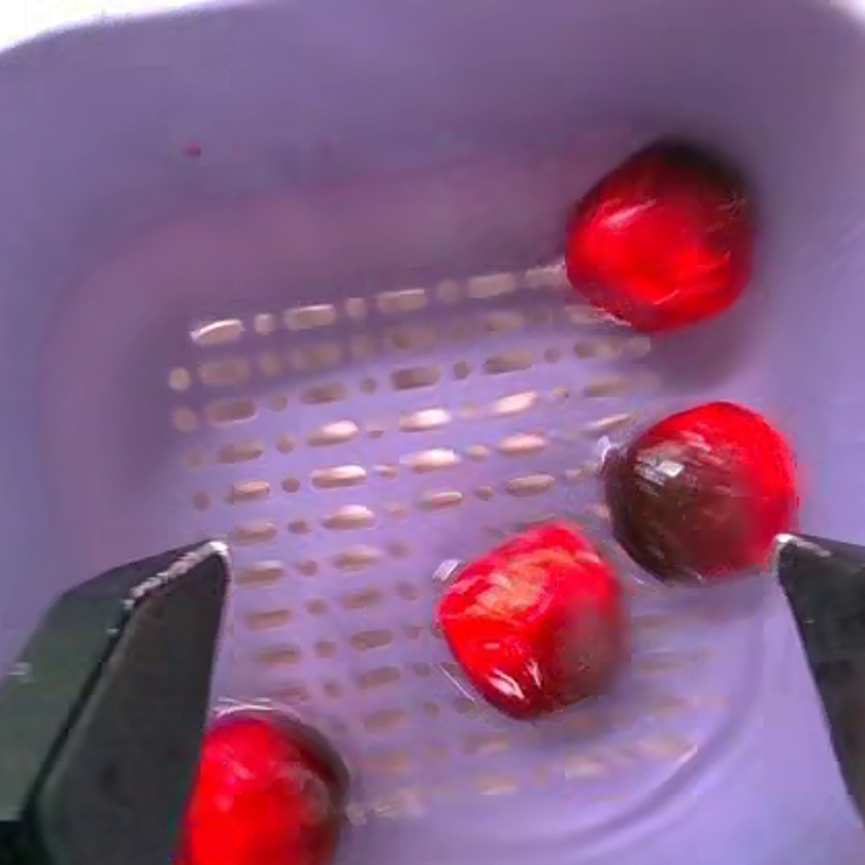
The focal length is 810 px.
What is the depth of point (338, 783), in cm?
15.1
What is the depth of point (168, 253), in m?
0.142
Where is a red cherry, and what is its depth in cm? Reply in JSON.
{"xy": [661, 236], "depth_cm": 13.1}
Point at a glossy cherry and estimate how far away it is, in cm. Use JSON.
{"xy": [702, 487], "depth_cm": 13.5}
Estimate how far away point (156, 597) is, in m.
0.077
